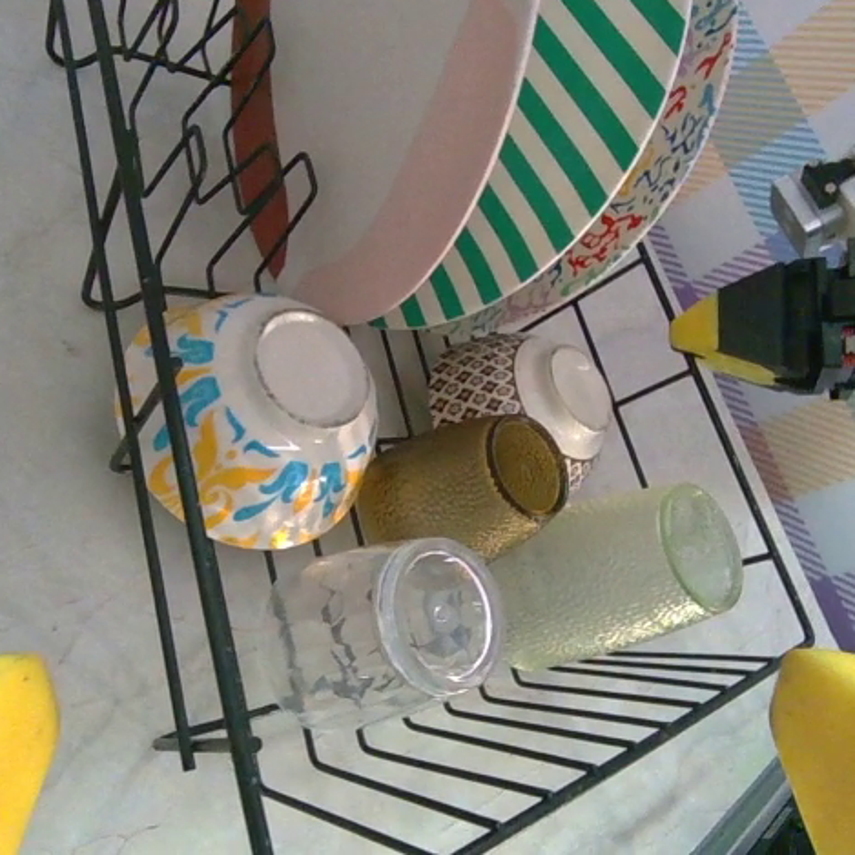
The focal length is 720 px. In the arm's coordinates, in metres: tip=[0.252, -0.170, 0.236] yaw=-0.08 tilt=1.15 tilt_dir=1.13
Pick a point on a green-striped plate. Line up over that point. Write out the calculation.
Green-striped plate: at (606, 48)
Where the gripper would land: (8, 803)
Error right in the picture ≈ 0.095 m
Error up in the picture ≈ 0.243 m
Picture right, in the arm's axes = (cos(yaw), sin(yaw)) = (cos(-0.08), sin(-0.08)) = (0.997, -0.080)
Picture up, in the arm's axes = (-sin(yaw), cos(yaw)) = (0.080, 0.997)
Move = error right * picture right + error up * picture up = 0.095 * (0.997, -0.080) + 0.243 * (0.080, 0.997) = (0.114, 0.235) m
New position = tip + move = (0.252, -0.170) + (0.114, 0.235) = (0.366, 0.065) m
Distance to move = sqrt(0.114^2 + 0.235^2) = 0.261 m
Lined up already (within 0.02 m)? 0.261 >= 0.02, so no
